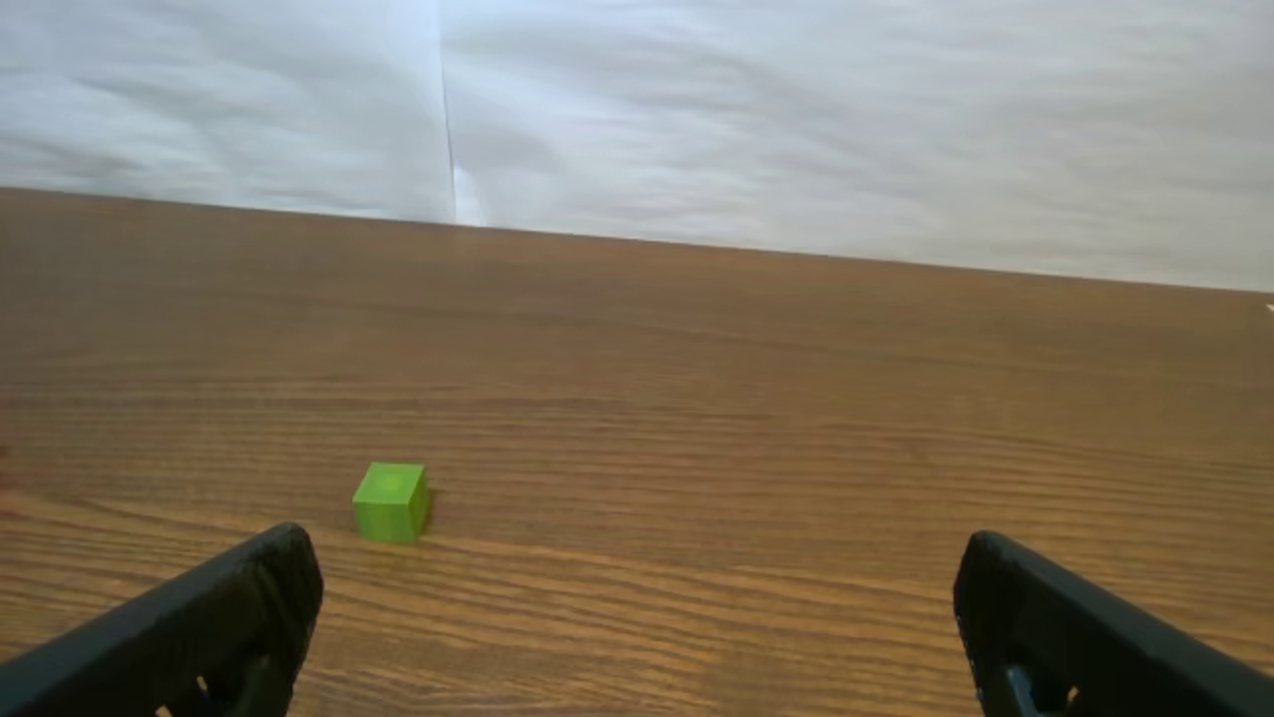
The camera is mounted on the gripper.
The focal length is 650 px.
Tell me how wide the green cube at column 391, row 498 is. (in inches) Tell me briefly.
1.3 inches, roughly.
